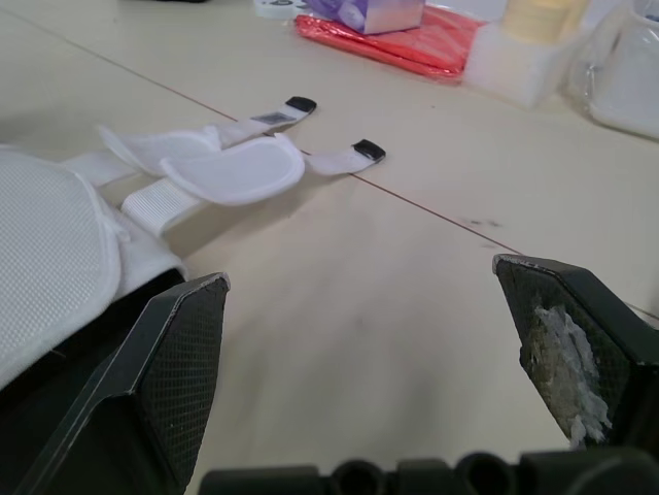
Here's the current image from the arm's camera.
For pixel (420,410) versus pixel (539,32), closer to the camera is pixel (420,410).
For pixel (235,197) versus pixel (88,231), closer to the camera is pixel (88,231).
For pixel (620,302) versus pixel (11,259), closer to the camera is pixel (620,302).
Between pixel (88,231) and pixel (420,410), the distance is 152 millimeters.
Pixel (612,363) appears at a camera distance of 61 millimeters.
